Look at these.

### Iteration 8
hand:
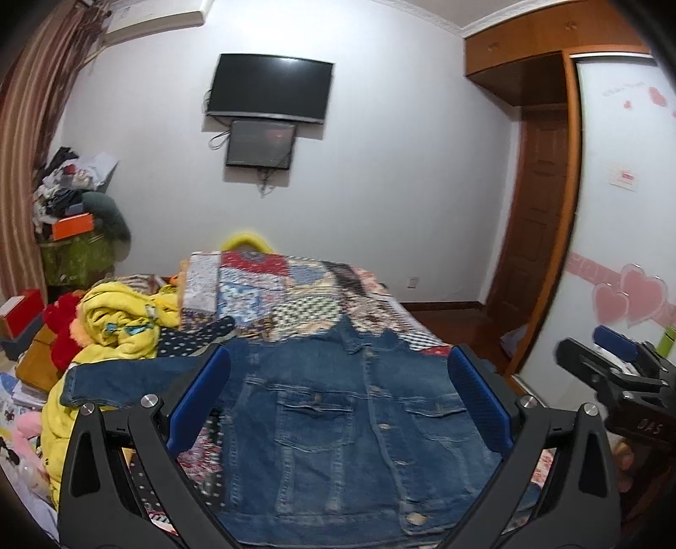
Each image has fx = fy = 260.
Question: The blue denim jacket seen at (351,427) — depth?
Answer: 36.0 cm


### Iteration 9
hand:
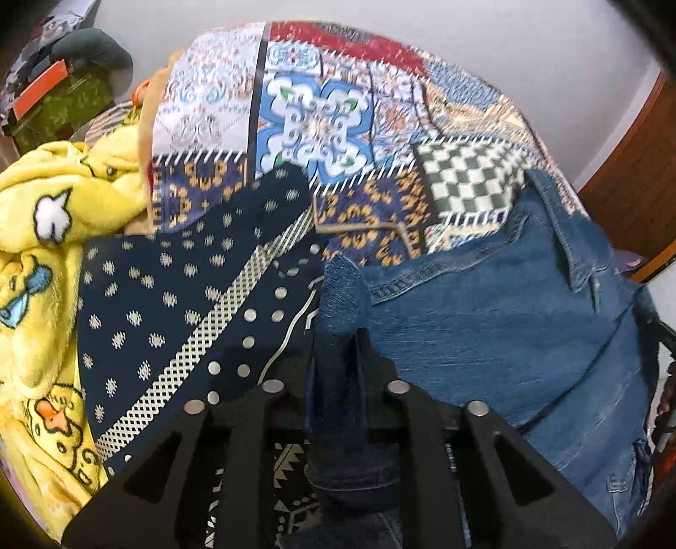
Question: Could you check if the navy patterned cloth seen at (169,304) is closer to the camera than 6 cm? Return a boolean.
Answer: False

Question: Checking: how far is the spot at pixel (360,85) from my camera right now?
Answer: 24.0 cm

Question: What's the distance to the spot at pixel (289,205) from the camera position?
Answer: 20.6 cm


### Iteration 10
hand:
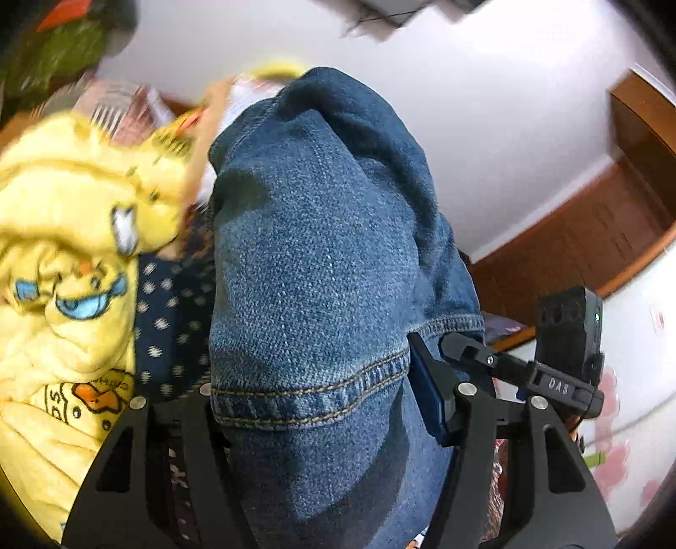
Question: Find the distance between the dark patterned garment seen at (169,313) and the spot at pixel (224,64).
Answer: 113.0 cm

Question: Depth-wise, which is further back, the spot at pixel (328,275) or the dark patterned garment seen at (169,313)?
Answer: The dark patterned garment seen at (169,313)

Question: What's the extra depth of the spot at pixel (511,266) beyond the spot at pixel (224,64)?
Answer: 113.2 cm

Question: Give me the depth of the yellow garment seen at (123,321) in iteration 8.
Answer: 42.6 cm

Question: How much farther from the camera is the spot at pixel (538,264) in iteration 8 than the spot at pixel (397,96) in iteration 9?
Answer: 135.8 cm

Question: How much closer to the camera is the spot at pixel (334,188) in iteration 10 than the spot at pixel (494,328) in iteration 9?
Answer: 4.3 cm

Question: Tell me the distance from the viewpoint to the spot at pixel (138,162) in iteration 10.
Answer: 21.5 cm

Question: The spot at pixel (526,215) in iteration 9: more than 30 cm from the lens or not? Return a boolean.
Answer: False

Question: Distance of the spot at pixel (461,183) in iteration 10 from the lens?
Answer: 151.0 cm

